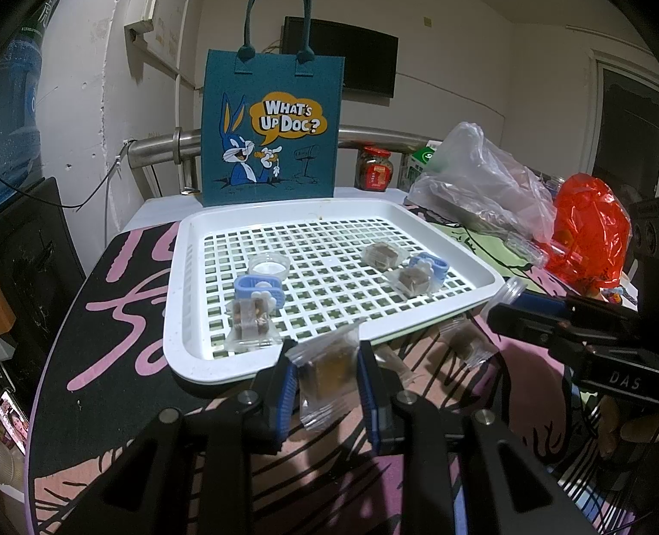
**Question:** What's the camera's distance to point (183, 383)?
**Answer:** around 150 mm

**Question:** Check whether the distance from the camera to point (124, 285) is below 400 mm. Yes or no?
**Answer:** yes

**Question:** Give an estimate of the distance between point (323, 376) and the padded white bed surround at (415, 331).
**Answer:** padded white bed surround not visible

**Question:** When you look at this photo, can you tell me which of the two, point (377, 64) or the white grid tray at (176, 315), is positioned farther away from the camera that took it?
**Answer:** point (377, 64)

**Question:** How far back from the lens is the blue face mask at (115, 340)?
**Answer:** blue face mask not found

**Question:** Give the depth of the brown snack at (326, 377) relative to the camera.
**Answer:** around 106 mm

